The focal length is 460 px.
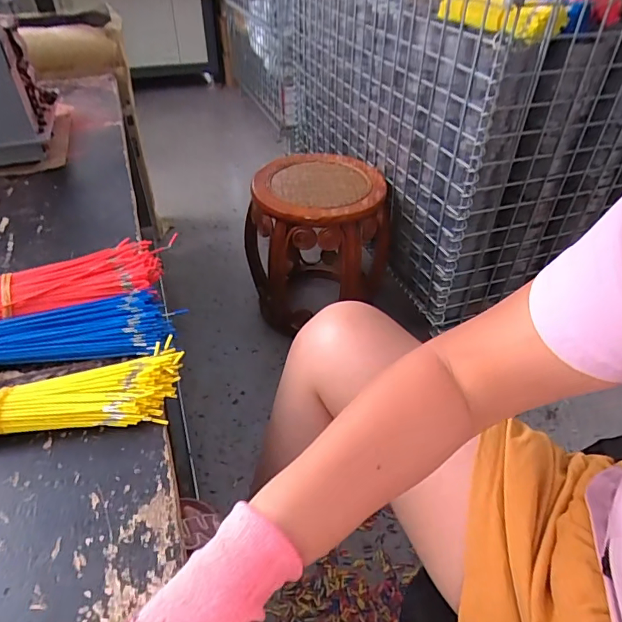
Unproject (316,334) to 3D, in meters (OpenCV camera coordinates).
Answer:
(0.006, 0.025, 0.505)

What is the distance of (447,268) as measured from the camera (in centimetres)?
97.2

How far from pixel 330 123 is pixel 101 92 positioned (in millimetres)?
598

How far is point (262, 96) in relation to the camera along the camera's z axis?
2.108 metres

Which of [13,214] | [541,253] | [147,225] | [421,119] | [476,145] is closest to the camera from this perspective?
[13,214]

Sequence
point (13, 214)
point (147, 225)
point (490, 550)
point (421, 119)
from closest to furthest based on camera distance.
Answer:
point (490, 550) < point (13, 214) < point (421, 119) < point (147, 225)

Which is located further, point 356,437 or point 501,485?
point 501,485

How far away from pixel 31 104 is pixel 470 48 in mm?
711

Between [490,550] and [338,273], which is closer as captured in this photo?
[490,550]

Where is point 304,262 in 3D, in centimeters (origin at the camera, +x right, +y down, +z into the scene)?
(-2.0, -14.4, 137.3)

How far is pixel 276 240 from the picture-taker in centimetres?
103.6

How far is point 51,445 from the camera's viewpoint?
376 mm

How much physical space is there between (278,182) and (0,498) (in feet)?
2.773

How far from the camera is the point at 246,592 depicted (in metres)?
0.218

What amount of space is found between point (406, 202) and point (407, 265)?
0.519ft

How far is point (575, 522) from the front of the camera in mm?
362

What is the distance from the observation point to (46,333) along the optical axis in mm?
440

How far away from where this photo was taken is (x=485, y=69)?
729mm

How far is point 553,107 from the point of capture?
2.635ft

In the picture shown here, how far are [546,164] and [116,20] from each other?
104.6 centimetres

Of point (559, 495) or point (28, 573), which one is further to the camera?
point (559, 495)

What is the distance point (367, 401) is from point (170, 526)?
0.166 metres

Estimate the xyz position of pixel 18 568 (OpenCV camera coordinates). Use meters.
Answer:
(-0.194, 0.171, 0.308)
